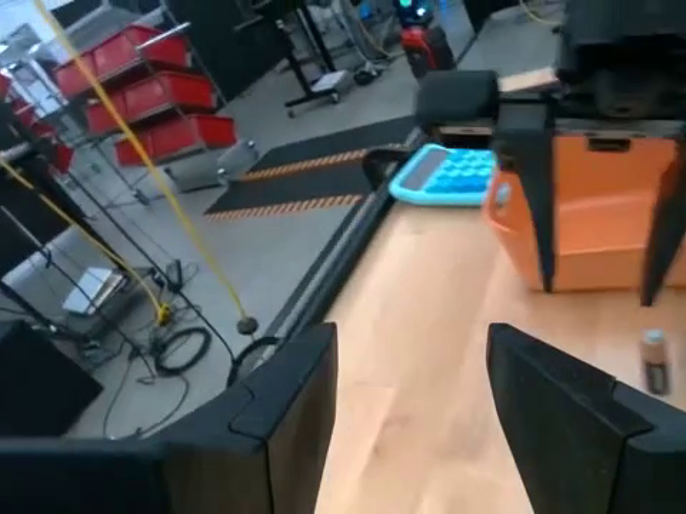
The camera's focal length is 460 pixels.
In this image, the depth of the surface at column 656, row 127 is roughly 20.1 centimetres.
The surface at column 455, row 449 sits 30.2 centimetres from the camera.
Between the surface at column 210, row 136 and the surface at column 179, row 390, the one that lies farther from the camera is the surface at column 210, row 136.
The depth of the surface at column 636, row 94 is 18.7 centimetres.
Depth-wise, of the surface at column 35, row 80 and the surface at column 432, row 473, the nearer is the surface at column 432, row 473.
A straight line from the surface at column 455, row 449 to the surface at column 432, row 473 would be 2.2 centimetres long.
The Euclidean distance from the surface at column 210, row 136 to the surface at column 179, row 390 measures 224.1 centimetres.
